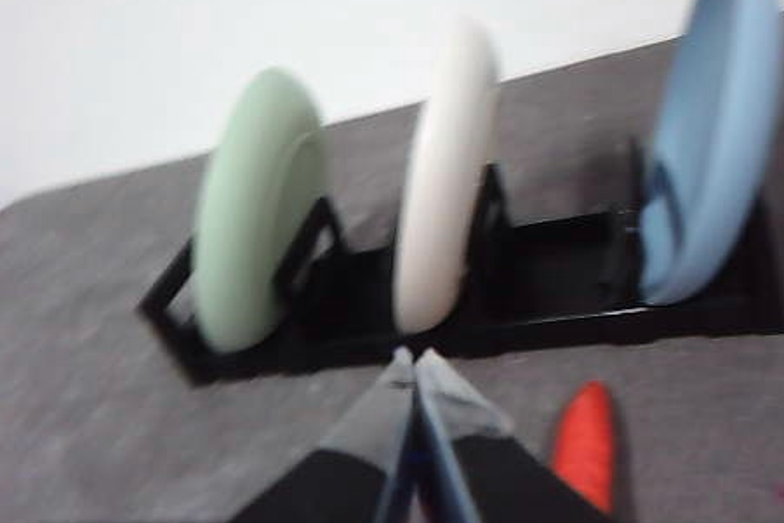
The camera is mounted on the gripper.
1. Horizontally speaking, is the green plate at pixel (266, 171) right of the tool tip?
no
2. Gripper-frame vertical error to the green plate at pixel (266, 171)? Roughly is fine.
down 6 cm
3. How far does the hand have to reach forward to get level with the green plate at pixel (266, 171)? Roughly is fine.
approx. 32 cm
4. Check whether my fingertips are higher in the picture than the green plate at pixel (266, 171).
no
